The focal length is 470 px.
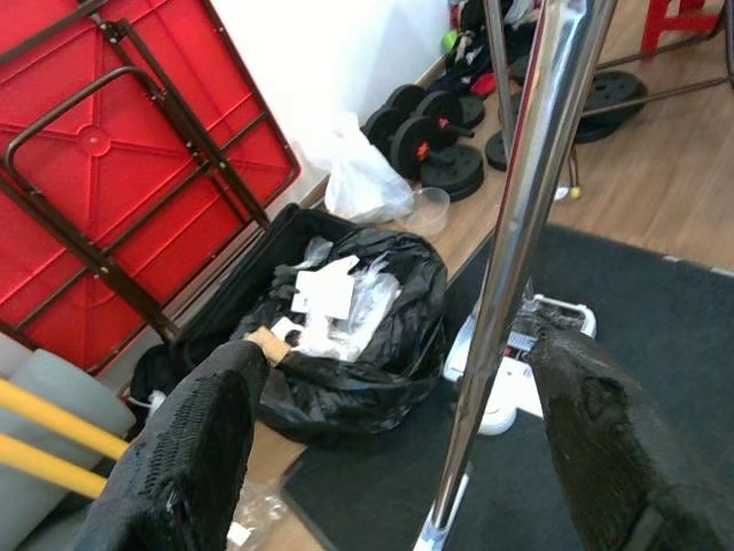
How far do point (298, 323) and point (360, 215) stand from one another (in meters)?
0.461

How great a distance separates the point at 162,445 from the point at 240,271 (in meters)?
1.006

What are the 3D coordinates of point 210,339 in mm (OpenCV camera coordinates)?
(-349, 137, 991)

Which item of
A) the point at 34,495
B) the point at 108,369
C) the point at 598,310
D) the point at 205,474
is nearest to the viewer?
the point at 205,474

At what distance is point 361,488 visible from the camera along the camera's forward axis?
3.015ft

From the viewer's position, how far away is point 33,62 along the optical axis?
0.886m

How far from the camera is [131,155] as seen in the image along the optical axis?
1049mm

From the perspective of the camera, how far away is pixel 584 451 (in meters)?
0.071

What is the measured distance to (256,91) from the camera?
4.045 ft

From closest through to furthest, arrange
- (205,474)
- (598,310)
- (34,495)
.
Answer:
(205,474), (34,495), (598,310)

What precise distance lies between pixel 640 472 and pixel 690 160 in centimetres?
142.4

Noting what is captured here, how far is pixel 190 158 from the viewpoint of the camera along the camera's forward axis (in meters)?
1.152

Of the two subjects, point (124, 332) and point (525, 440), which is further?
point (124, 332)

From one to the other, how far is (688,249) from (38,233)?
141.8 cm

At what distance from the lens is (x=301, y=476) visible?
0.979 meters

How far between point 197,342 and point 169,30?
71.9 cm

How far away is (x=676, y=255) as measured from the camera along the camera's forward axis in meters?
1.040

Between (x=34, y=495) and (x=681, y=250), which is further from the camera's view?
(x=681, y=250)

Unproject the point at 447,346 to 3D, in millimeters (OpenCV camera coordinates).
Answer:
(171, 161, 1051)

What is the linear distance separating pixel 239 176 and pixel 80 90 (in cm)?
38.6

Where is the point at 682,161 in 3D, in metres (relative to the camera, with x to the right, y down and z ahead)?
(0.817, -0.301, 1.208)

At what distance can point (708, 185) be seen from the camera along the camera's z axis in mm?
1134

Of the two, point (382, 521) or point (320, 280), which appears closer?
point (382, 521)
